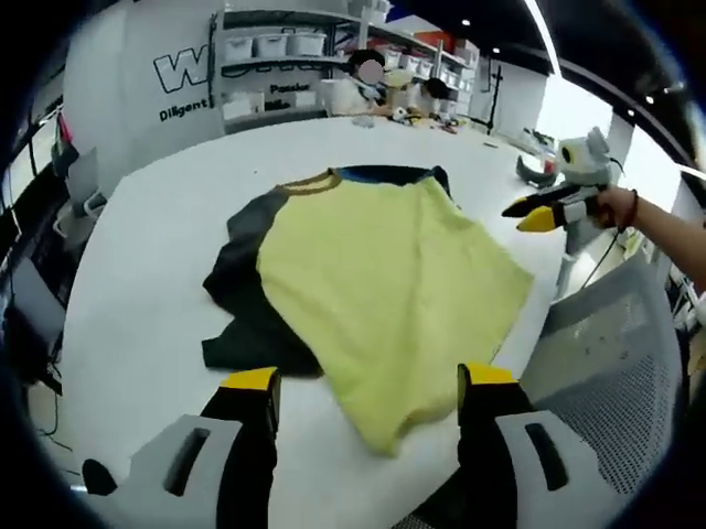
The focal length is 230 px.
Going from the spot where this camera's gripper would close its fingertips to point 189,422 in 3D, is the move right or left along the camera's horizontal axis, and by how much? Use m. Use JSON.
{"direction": "left", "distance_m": 0.054}

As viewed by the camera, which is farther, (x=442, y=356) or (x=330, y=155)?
(x=330, y=155)

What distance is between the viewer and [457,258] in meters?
0.30

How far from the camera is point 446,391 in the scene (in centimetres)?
17.1

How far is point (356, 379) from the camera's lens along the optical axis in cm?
17.6

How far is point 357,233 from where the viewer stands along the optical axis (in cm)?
31.7

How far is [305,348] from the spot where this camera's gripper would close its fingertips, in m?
0.07

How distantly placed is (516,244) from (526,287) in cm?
11.1

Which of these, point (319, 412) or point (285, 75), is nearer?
point (319, 412)

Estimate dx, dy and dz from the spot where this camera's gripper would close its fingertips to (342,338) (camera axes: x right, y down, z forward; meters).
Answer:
(-0.011, 0.017, 0.078)

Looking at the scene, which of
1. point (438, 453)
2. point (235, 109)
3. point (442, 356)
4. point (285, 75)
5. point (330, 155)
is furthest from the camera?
point (285, 75)

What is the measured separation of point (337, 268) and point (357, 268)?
0.02 meters

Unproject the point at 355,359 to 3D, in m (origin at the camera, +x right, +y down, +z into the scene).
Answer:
(-0.002, 0.082, 0.189)

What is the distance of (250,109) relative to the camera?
1600 millimetres

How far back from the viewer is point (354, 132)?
80.4 cm

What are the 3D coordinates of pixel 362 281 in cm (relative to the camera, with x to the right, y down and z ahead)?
(0.5, 1.9, 25.4)

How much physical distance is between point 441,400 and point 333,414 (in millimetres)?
91

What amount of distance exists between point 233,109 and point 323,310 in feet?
6.92

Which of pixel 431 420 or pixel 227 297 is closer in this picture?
pixel 431 420

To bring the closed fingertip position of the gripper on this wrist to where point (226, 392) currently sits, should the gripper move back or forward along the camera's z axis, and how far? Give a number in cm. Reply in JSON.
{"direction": "back", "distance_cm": 5.2}

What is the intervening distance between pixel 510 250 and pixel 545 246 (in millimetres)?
127

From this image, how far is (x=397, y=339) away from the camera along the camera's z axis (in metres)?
0.21

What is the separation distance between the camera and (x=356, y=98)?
1258mm

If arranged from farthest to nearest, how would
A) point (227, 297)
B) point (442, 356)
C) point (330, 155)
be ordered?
point (330, 155) → point (227, 297) → point (442, 356)

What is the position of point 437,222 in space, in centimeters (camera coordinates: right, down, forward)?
(12.7, -6.7, 35.7)

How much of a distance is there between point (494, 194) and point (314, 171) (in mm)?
439

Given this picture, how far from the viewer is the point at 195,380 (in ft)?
0.50
